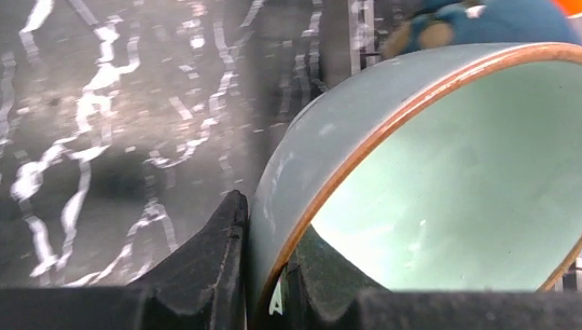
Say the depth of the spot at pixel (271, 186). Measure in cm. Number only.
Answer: 11.0
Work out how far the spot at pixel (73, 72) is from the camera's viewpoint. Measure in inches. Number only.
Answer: 10.2
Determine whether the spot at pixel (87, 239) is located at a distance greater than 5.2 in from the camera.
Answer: yes
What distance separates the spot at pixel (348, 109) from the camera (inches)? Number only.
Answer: 4.0
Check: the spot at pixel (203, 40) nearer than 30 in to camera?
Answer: yes
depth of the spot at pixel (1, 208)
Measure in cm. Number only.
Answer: 24.1
